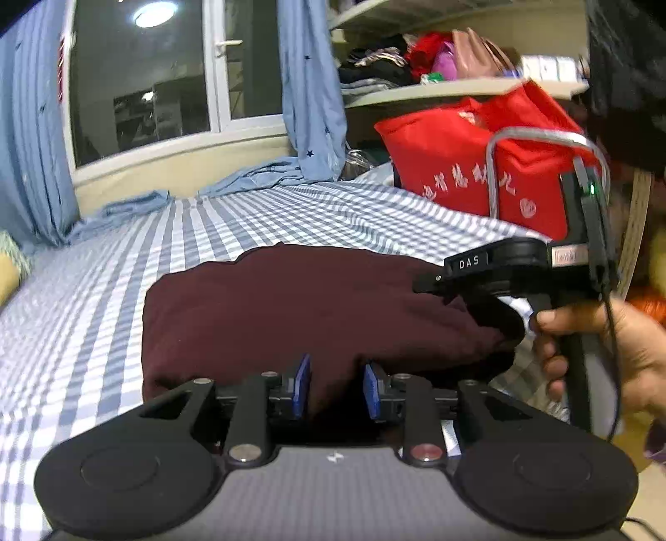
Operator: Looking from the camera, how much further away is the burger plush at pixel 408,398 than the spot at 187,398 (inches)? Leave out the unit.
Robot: Not visible
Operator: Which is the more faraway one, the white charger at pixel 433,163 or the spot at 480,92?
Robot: Can't see any white charger
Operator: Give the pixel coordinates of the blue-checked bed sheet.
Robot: 83,333
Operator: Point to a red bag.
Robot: 457,166
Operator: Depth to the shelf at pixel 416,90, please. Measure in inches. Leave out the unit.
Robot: 37.6
